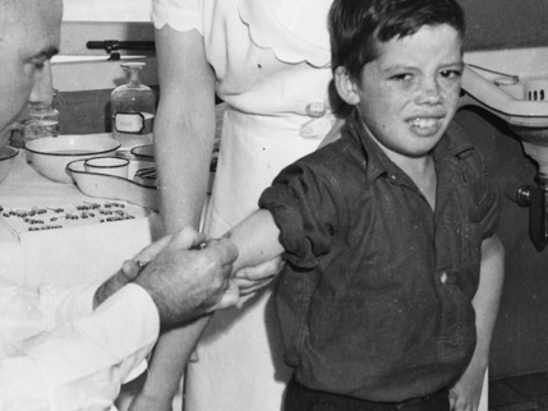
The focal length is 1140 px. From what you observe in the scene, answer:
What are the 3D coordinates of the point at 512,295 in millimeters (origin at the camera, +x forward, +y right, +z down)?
(4739, 973, 367)

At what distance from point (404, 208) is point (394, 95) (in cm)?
21

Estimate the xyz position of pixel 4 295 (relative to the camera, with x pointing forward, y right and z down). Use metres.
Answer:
(2.07, -0.49, 0.17)

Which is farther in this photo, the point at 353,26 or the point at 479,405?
the point at 479,405

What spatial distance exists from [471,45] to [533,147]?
460 millimetres

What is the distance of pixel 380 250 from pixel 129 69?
5.87 ft

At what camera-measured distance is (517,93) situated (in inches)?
167

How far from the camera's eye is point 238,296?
2.00 metres

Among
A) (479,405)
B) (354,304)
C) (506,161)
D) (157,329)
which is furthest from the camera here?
(506,161)

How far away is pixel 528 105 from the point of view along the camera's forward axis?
3817 mm

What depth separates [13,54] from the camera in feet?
5.51

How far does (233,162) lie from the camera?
2.41 m

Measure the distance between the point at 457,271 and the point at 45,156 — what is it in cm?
142

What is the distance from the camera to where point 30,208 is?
2.90 m

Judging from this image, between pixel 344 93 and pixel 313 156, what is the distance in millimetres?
143

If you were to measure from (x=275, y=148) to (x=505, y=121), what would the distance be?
1.89 metres

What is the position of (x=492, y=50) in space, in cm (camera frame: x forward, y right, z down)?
(437, 83, -59)

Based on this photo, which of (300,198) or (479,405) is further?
(479,405)

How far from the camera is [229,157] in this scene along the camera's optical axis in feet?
7.95

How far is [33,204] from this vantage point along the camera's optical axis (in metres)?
2.94

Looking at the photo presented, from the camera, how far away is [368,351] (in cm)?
209

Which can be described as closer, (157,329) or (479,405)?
(157,329)

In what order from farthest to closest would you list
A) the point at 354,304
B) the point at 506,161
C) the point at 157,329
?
the point at 506,161 > the point at 354,304 > the point at 157,329
